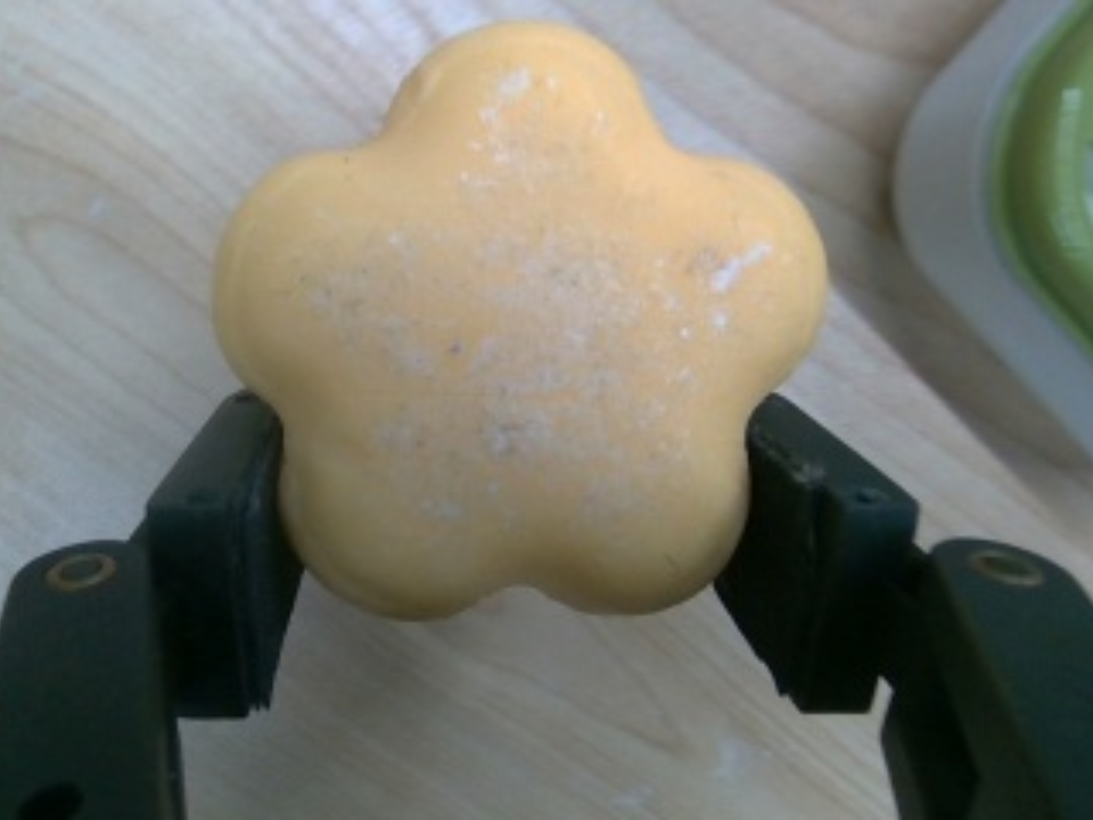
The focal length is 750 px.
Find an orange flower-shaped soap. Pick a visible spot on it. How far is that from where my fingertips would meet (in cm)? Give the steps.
Where the fingertips would meet: at (515, 452), depth: about 11.2 cm
Orange flower-shaped soap: at (520, 326), depth: about 7.1 cm
Ahead = object depth - fingertip depth = 7.1 - 11.2 = -4.1 cm
Right of the fingertips: about -0.3 cm
Down from the fingertips: about -1.4 cm
Straight-line distance = sqrt(ahead^2 + right^2 + down^2) = sqrt((-4.1)^2 + (-0.3)^2 + (-1.4)^2) = 4.3 cm
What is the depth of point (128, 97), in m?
0.116
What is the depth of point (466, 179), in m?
0.070
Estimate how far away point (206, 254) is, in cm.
12.2
